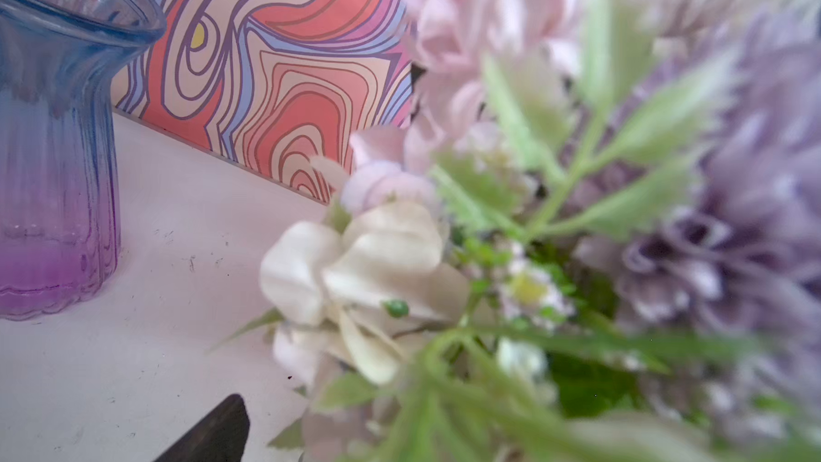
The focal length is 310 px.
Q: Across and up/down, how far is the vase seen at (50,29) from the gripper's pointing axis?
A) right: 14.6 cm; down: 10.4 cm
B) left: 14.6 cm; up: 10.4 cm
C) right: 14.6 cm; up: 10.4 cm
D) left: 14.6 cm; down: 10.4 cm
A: B) left: 14.6 cm; up: 10.4 cm
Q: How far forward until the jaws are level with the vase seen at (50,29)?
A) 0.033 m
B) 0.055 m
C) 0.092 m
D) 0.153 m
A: C) 0.092 m
